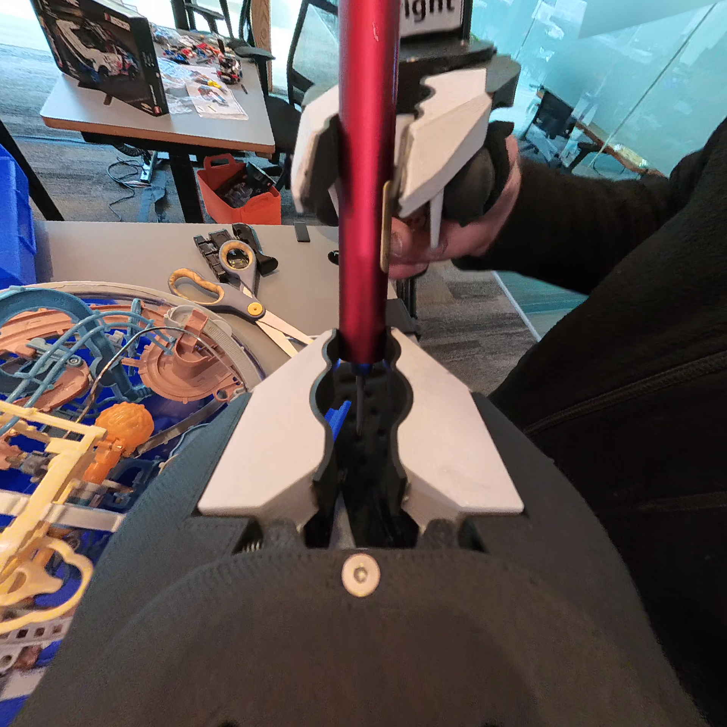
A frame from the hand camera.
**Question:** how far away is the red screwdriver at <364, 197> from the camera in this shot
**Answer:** Close to 0.109 m.

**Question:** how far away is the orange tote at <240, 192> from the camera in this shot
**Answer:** Close to 1.784 m.

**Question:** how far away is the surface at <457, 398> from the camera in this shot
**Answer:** Close to 0.092 m.

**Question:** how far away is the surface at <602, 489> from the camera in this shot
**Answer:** Close to 0.204 m.

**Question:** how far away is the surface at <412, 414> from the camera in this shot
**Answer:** Close to 0.086 m.

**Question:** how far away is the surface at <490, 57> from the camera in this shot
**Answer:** Close to 0.144 m.

